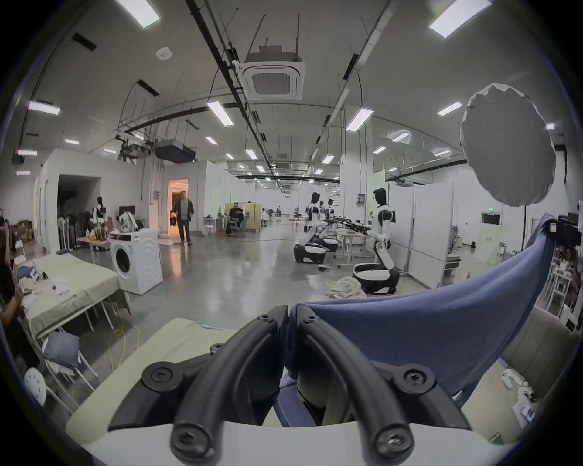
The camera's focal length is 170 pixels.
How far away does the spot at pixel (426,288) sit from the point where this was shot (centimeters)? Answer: 228.5 centimeters
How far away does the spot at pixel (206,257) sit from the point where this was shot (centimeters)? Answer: 379.7 centimeters
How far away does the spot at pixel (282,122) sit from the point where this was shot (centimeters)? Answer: 641.3 centimeters
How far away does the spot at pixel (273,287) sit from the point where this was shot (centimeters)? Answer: 254.5 centimeters
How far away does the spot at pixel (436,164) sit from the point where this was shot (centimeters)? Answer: 612.9 centimeters
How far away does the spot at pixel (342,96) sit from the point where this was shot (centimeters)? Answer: 336.2 centimeters
